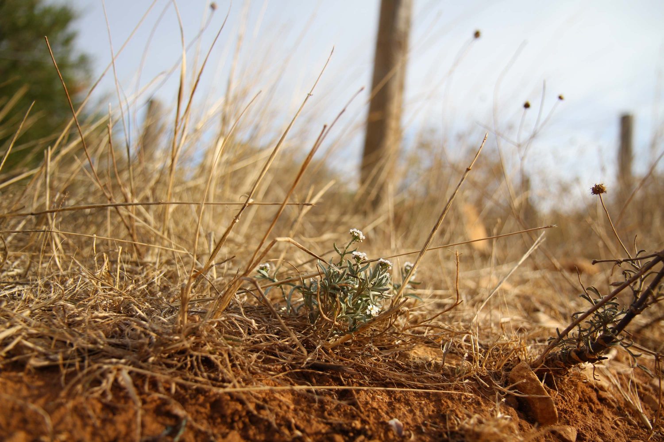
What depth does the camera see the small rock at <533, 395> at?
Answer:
472 mm.
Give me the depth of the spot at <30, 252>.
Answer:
634 mm.
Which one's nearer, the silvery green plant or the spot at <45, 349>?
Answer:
The spot at <45, 349>.
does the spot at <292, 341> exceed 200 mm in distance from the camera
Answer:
Yes.
